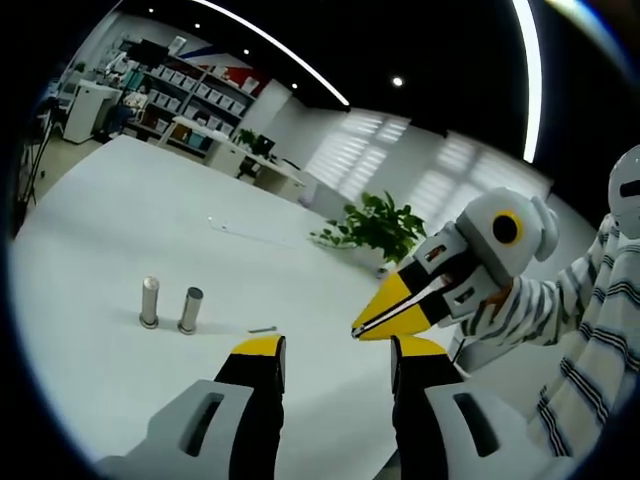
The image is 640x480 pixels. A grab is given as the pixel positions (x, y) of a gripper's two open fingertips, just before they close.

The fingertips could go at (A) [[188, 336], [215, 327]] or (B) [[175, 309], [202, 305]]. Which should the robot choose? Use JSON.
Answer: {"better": "B", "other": "misses"}

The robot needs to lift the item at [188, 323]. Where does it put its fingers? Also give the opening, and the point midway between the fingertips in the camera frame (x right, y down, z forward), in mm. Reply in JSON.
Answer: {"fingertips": [[175, 304], [206, 317]], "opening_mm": 42, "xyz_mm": [-167, 76, 197]}

